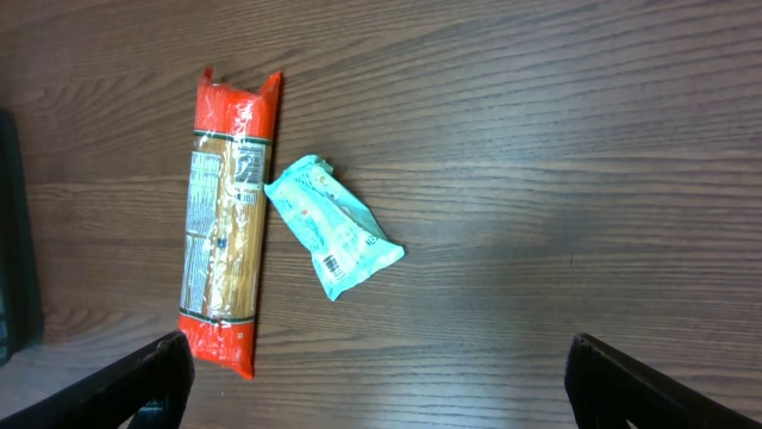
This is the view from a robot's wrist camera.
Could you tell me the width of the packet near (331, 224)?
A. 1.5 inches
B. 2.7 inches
B

